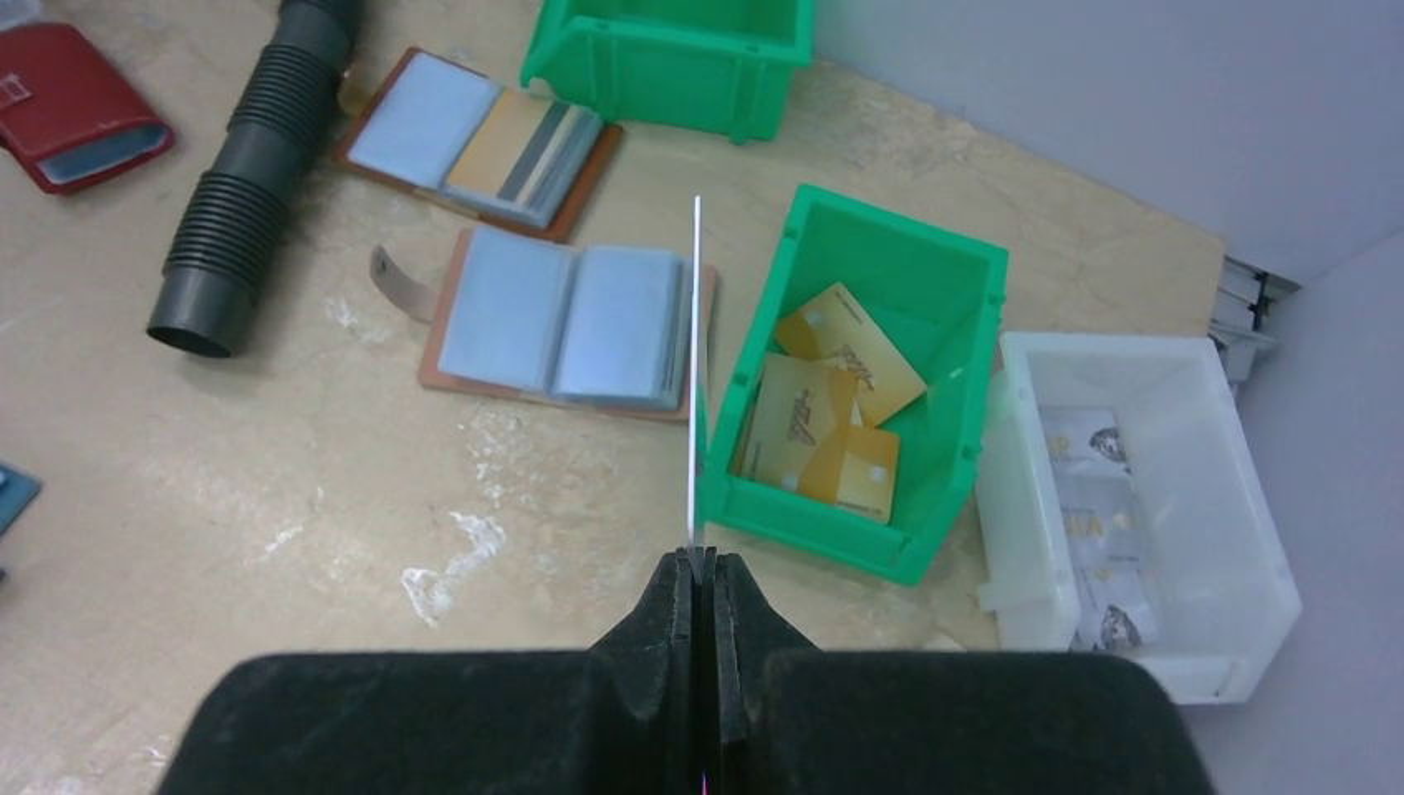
Q: Okay, and how long is the green plastic bin at column 823, row 534 in mm?
A: 185
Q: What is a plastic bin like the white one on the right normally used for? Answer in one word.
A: Storage
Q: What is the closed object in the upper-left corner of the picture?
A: It is a dark red card holder with clear plastic sleeves inside.
Q: I'd like to know which is nearer the camera: the green plastic bin at column 823, row 534 or the brown-backed open holder at column 563, row 323.
A: green plastic bin
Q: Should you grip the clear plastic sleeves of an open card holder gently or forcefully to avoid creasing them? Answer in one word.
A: Gently
